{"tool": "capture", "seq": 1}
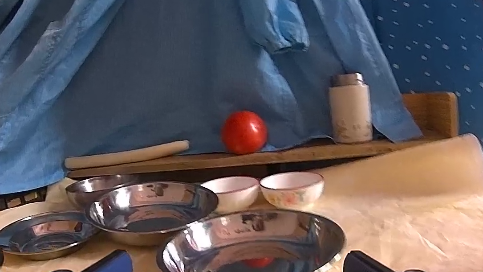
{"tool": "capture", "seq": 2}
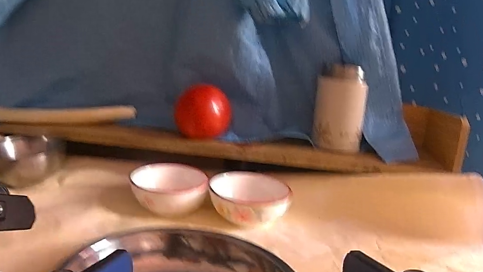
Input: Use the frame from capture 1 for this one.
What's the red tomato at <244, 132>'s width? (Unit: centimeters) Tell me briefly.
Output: The red tomato at <244, 132>: about 7.2 centimeters.
